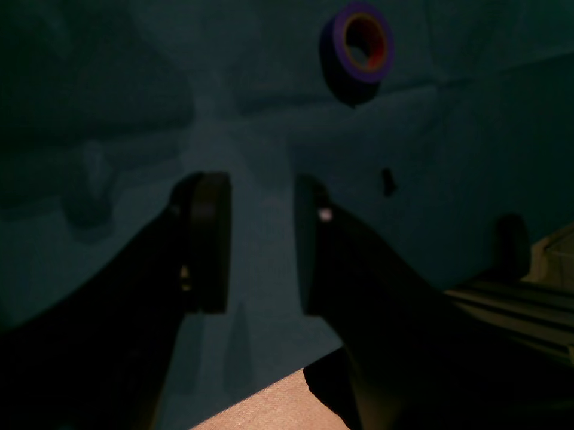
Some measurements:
Query: the depth at the point at (x=268, y=312)? No need to be exact.
Result: Close to 20 cm.
Query: Give me the depth of the point at (x=468, y=203). No need to be exact.
Result: Maybe 30 cm.
Query: Point to the purple tape roll, then give the depth in cm.
Result: (x=362, y=45), 23 cm
